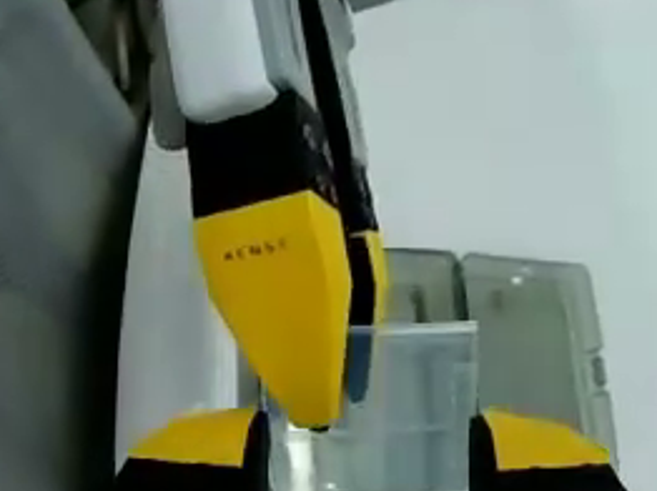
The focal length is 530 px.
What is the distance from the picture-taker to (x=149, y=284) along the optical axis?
30.9 cm

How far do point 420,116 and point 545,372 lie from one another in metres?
0.222

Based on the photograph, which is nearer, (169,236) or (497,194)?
(169,236)

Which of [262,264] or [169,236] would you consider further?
[169,236]

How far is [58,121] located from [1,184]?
0.175ft

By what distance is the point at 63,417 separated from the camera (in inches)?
10.32

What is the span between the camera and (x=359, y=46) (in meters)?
0.428

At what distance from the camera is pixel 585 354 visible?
1.113 ft

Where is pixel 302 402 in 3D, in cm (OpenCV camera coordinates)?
(-0.6, 3.4, 11.2)

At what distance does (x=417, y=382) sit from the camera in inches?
4.77

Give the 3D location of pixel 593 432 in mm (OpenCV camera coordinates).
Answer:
(177, 134, 318)

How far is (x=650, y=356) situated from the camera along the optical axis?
0.384m

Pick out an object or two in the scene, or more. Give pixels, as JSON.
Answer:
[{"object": "divider", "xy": [425, 407]}]

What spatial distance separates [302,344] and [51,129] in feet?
0.749

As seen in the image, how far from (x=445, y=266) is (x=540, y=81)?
27.2 cm

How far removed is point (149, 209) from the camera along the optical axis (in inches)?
12.86

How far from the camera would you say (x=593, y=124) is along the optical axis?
476 millimetres

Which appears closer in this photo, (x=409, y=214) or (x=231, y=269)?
(x=231, y=269)
